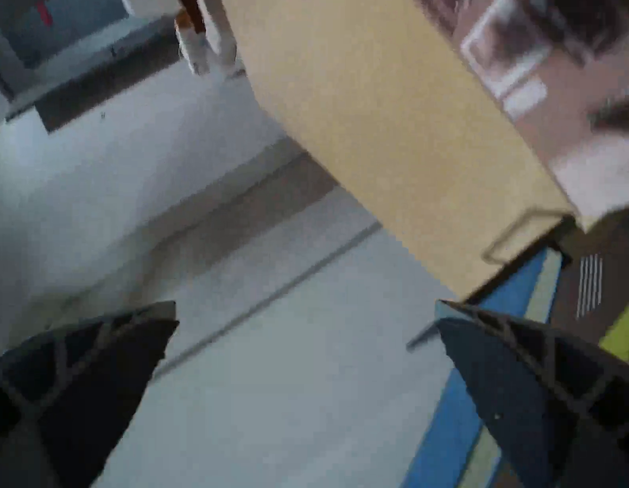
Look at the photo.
Checking: how far is the thin blue book at pixel [460, 413] from my camera right now? A rough figure will do. Answer: 272 millimeters
Pixel [211, 298] or pixel [624, 293]: which one is nearer the camera? Answer: pixel [624, 293]
Distance to pixel [319, 301] exceeds distance to pixel [510, 68] by how much? A rough figure will do. Answer: 1272 millimeters
Which has the larger depth value, pixel [121, 258] or pixel [309, 60]? Answer: pixel [121, 258]
What distance separates pixel [149, 2] from the camera? A rough figure will do. Answer: 2176 millimeters
Could you tell me how far apart pixel [319, 301] and the thin blue book at pixel [460, 413] really are? A rough figure will do. Answer: 1209 millimeters
